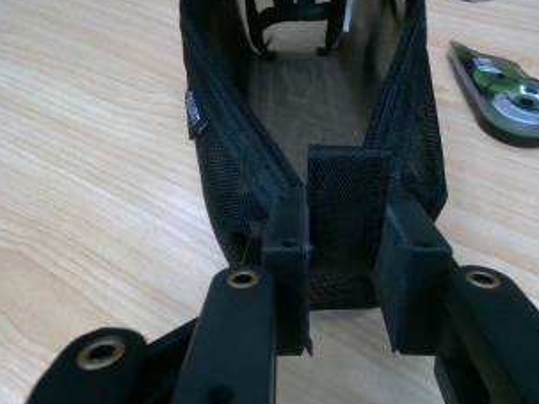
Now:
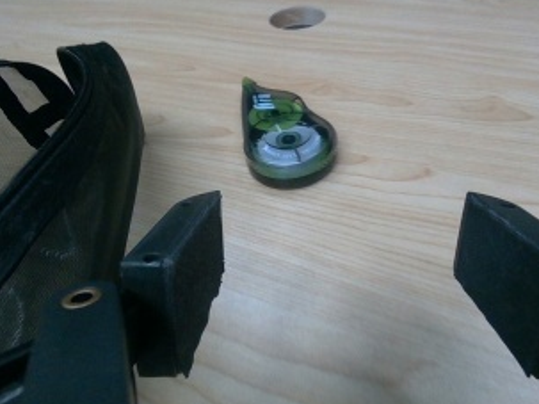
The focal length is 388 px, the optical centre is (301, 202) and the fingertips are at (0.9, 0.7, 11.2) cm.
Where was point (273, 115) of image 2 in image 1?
[499, 79]
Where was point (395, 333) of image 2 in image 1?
out of view
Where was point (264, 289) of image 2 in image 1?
[532, 228]
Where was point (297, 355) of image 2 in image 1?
out of view
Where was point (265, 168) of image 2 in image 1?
[509, 124]
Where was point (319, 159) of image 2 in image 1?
out of view
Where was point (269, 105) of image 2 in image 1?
[493, 69]
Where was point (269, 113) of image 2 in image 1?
[495, 76]
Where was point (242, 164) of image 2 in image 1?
[468, 119]
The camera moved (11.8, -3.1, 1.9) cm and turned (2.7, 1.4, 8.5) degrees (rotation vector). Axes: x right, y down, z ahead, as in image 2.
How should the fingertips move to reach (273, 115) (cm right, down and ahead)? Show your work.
Same point in image 1: (499, 79)
Lens distortion: small
With the camera's turn undone = (499, 79) rotated by (-2.7, -1.4, -8.5) degrees = (466, 74)
Shift in x = 466 - 273 = 193 px
Pixels from centre = 466 - 301 = 165 px
Depth = (focal length × move right - pixels from centre × move ahead) / shift = (388 × 11.8 - 165 × 1.9) / 193 = (4578.4 - 313.5) / 193 = 4264.9 / 193 = 22.1 cm
Right of the camera = (x - centre x) × depth / focal length = (273 - 301) × 22.1 / 388 = -1.6 cm
Down from the camera = (y - centre y) × depth / focal length = (115 - 202) × 22.1 / 388 = -5.0 cm
Offset = (right, down, depth) - fingertips = (-1.6, -5.0, 22.1) - (0.9, 0.7, 11.2) = (-2.5, -5.7, 10.9) cm
Between the fingers? no
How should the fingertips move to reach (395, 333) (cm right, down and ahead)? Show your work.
Same point in image 1: out of view, so can't triangulate
Estimated depth ≈ 14.2 cm
Right of the camera = (x - centre x) × depth / focal length = (395 - 301) × 14.2 / 388 = 3.4 cm
Down from the camera = (y - centre y) × depth / focal length = (333 - 202) × 14.2 / 388 = 4.8 cm
Offset = (right, down, depth) - fingertips = (3.4, 4.8, 14.2) - (0.9, 0.7, 11.2) = (2.5, 4.1, 3.0) cm
Between the fingers? no
